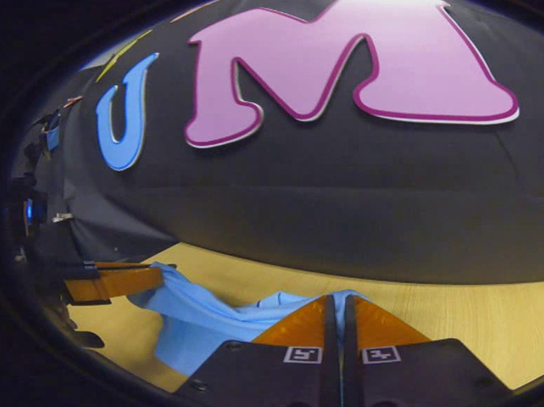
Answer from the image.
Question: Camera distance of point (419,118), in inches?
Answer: Roughly 5.3 inches.

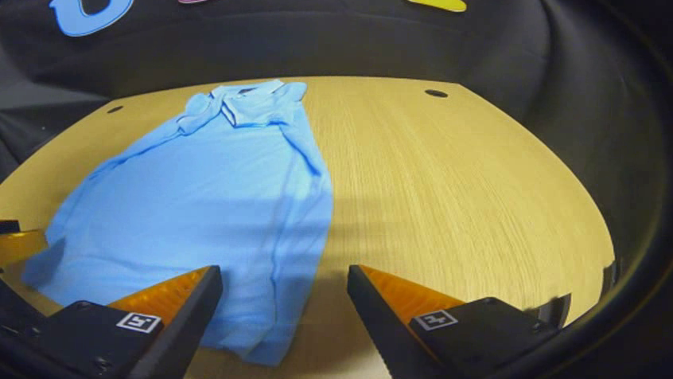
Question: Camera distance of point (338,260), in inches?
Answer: Roughly 7.5 inches.

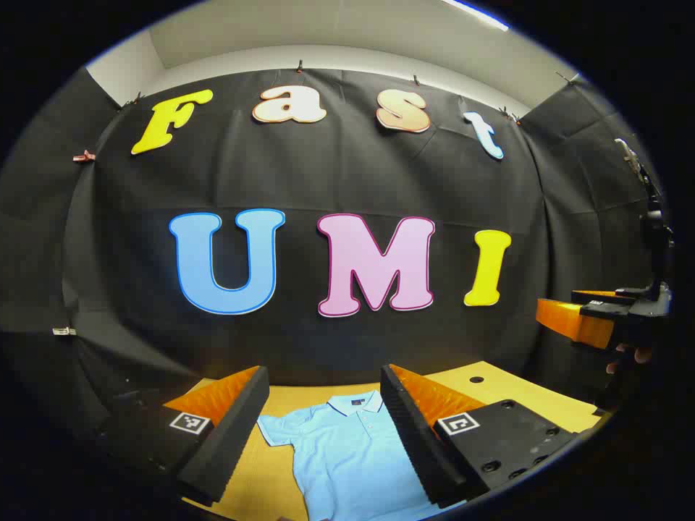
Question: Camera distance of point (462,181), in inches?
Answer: Roughly 28.0 inches.

